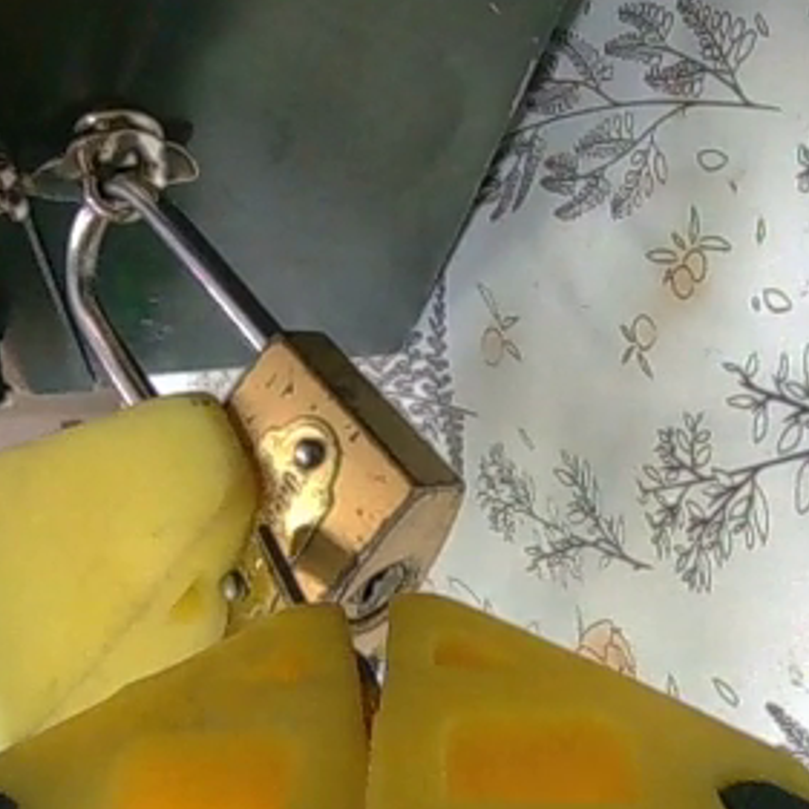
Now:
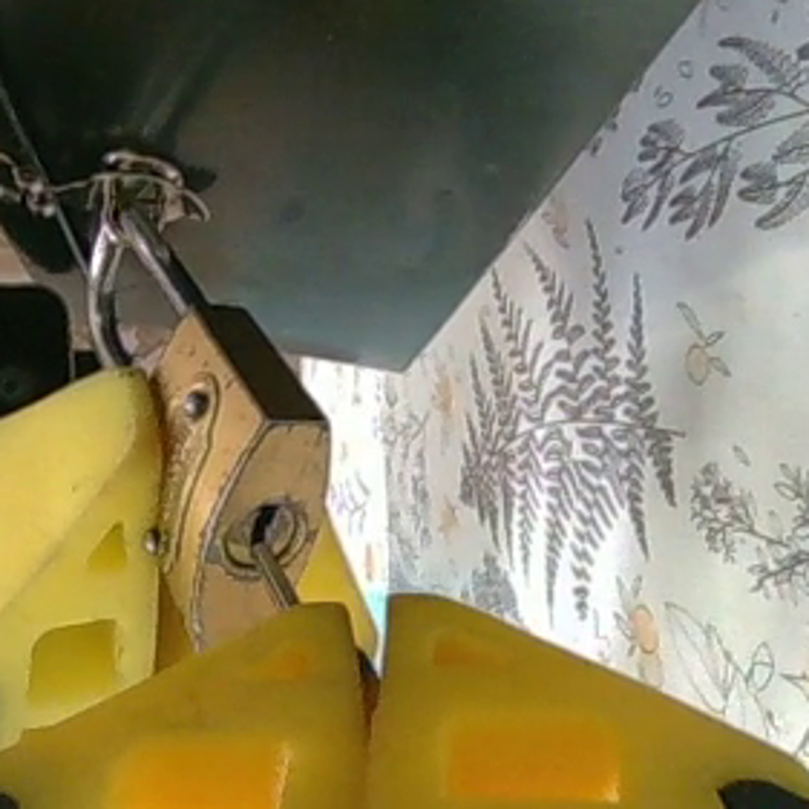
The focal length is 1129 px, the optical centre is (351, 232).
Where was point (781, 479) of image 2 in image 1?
[560, 465]
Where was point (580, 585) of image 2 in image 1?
hidden
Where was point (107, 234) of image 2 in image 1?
moved
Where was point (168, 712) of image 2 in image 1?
on the gripper
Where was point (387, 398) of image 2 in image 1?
hidden
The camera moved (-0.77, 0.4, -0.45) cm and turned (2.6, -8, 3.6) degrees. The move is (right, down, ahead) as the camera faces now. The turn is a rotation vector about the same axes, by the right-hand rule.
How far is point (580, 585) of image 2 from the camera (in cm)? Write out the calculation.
In image 1: hidden, so can't triangulate
Estimated depth ≈ 28.2 cm
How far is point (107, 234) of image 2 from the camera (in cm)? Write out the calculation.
In image 1: it moved, so can't triangulate
Estimated depth ≈ 16.6 cm
